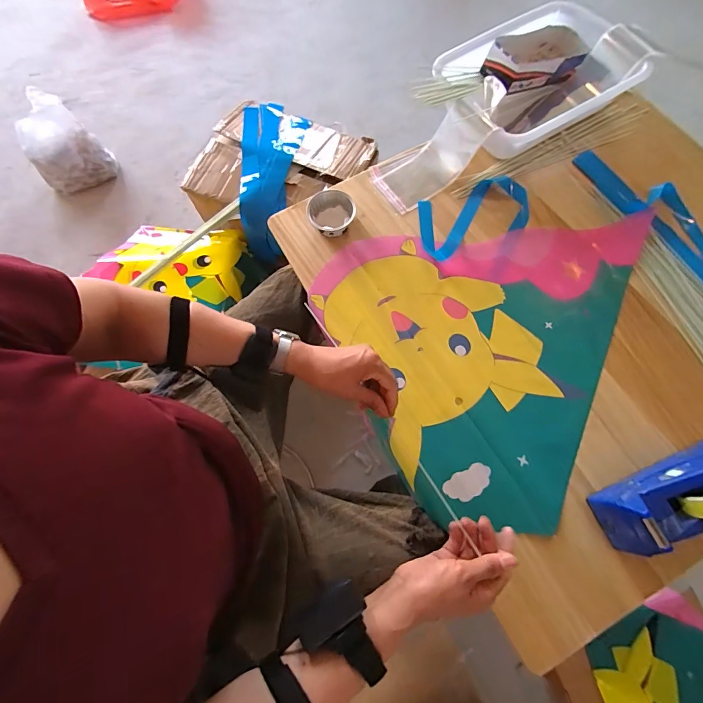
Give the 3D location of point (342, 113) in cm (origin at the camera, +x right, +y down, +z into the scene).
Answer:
(-3.7, -92.5, 145.2)

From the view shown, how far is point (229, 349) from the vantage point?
433mm

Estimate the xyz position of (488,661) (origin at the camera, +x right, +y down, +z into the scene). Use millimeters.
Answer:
(344, 782, 1012)

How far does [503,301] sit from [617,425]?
9.69 inches

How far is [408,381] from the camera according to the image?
60.7 centimetres

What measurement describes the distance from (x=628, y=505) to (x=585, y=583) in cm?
12.9

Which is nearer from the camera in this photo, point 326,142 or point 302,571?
point 302,571

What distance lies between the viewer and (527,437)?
0.578 metres

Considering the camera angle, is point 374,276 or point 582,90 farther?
point 582,90

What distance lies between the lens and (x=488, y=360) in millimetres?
613

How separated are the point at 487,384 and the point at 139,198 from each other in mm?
1391

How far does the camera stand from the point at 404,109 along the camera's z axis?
4.669ft

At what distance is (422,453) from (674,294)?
1.632ft

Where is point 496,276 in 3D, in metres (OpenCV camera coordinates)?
(0.245, -0.128, 0.655)

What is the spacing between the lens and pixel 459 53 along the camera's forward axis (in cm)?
72.0

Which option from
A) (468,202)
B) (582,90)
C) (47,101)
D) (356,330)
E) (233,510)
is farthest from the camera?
(47,101)

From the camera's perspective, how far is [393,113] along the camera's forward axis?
1.430 m

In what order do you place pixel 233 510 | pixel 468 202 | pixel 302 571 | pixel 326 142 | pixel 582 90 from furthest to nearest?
pixel 326 142 → pixel 582 90 → pixel 468 202 → pixel 302 571 → pixel 233 510

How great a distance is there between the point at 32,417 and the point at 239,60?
177.6cm

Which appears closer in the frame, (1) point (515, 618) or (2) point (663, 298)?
(1) point (515, 618)

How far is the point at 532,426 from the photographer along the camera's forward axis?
0.582m

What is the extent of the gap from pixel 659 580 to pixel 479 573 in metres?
0.284

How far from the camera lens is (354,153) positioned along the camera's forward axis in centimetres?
97.8
